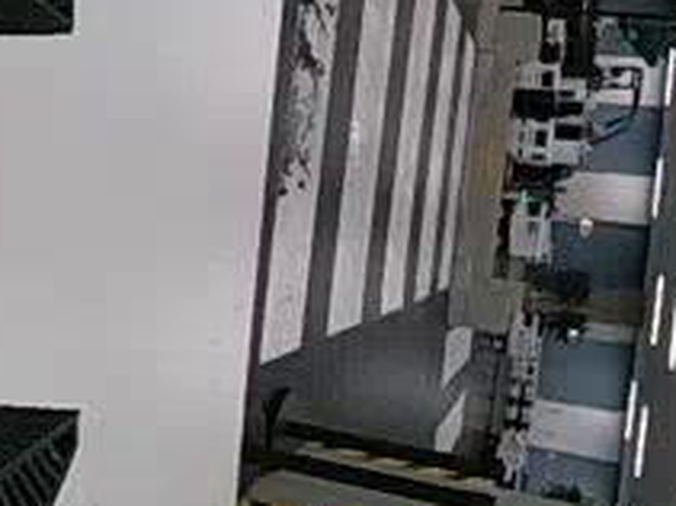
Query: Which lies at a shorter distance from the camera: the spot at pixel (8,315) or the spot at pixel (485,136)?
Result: spot at pixel (8,315)
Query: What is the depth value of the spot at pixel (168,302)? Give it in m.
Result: 0.5
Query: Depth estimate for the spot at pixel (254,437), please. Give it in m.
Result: 2.5
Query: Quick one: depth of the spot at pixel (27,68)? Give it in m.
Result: 0.4
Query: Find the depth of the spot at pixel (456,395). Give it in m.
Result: 8.0
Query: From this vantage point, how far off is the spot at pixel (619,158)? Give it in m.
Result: 11.8
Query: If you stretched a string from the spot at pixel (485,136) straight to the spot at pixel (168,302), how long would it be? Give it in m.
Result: 6.9
